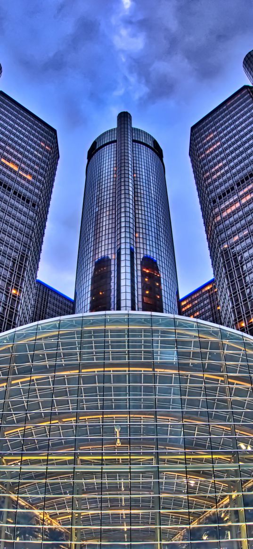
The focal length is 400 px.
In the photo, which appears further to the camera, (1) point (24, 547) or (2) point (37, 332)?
(2) point (37, 332)

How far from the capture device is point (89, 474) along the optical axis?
26.2m

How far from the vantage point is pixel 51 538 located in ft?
75.3

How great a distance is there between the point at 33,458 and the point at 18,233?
59541 millimetres

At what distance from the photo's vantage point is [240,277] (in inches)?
2904

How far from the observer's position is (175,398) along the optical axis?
2769cm

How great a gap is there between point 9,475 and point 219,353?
17.0 metres

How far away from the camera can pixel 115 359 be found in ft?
99.7

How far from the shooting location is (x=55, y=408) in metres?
28.1

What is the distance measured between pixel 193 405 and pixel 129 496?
25.7 ft

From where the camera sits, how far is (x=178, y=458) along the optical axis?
25.4 meters

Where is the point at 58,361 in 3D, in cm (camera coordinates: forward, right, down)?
(3023, -518, 661)

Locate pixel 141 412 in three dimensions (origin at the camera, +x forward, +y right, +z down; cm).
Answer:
(2705, 102, 936)

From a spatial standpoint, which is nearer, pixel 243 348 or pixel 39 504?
pixel 39 504

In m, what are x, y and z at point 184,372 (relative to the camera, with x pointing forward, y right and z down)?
(29.48, 4.28, 7.21)

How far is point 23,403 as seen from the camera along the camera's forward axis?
1125 inches

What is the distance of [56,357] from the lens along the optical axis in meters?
30.5

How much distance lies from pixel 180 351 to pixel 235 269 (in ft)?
159

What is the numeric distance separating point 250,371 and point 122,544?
1462 centimetres

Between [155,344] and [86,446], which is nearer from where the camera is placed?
[86,446]

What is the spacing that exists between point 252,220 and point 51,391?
60.6 meters
